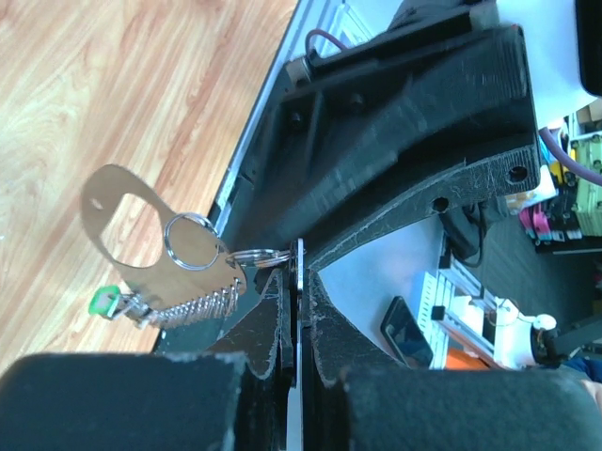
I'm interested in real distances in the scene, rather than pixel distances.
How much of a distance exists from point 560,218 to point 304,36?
4230mm

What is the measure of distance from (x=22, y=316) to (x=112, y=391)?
37.2cm

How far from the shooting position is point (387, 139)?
14.5 cm

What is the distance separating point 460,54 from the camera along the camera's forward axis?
0.436 ft

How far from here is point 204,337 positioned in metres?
0.440

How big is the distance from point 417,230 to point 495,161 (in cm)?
65.4

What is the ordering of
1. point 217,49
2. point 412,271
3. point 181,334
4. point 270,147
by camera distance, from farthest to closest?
point 412,271, point 217,49, point 181,334, point 270,147

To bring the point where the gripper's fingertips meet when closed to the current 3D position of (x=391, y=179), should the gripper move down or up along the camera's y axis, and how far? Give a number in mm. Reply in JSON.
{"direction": "up", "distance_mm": 37}

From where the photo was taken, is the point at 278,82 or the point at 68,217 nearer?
the point at 68,217

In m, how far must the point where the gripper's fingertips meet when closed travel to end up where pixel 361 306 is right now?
0.512

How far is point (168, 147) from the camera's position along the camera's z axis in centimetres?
44.2

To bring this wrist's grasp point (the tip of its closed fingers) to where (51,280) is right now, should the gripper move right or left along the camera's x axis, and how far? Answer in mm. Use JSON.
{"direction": "left", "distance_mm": 214}

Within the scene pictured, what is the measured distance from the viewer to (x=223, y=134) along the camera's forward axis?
495mm

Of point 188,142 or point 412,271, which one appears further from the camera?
point 412,271

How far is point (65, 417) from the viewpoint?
3.0 cm

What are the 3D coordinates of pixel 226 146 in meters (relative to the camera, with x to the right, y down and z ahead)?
(-0.091, -0.097, 0.496)

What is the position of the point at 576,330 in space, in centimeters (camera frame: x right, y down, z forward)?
(65.4, 24.9, 95.7)

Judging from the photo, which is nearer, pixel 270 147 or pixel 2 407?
pixel 2 407

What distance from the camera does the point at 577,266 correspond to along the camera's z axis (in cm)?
548.7

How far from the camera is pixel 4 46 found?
34.3cm

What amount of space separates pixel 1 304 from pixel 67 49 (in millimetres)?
237

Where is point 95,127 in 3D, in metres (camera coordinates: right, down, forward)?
(-0.198, -0.095, 0.389)

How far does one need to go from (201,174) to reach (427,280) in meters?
0.518

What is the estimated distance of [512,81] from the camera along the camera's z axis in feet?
0.443

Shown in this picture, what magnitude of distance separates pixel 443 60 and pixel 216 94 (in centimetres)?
40.3

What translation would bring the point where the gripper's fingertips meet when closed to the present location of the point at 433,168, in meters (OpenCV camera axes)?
(0.053, -0.041, 0.010)

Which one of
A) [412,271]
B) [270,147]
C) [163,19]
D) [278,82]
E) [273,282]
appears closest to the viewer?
[273,282]
